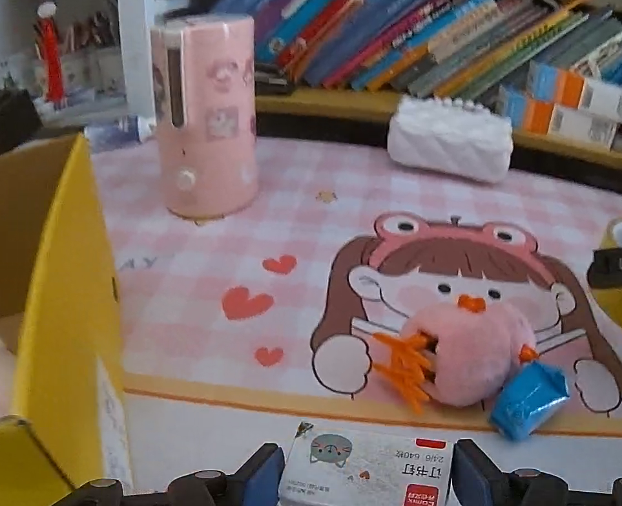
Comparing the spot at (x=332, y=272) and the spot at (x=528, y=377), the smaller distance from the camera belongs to the spot at (x=528, y=377).
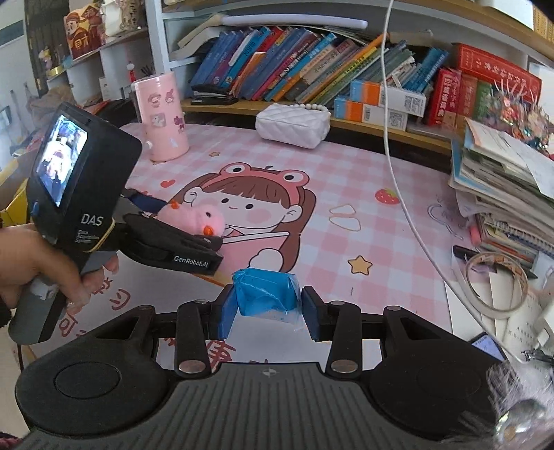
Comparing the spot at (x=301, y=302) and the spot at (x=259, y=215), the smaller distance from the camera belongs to the spot at (x=301, y=302).
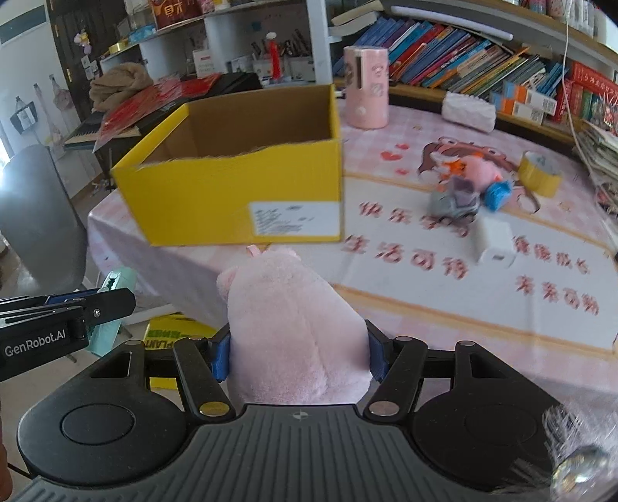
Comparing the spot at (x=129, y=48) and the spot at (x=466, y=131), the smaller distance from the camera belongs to the spot at (x=466, y=131).
